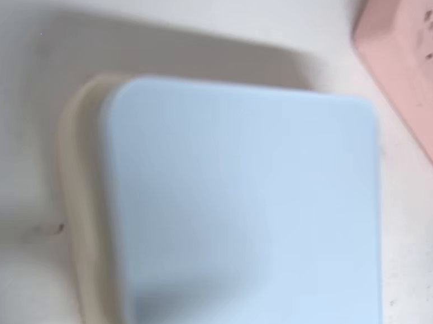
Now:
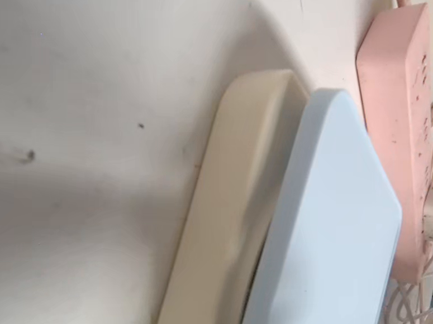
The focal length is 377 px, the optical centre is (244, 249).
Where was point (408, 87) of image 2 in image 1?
[407, 53]
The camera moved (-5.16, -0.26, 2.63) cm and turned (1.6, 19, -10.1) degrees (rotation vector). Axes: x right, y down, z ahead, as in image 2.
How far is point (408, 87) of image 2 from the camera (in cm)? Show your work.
Same point in image 1: (407, 53)
Lens distortion: small, but non-square pixels can throw off triangulation
Estimated depth ≈ 18.9 cm
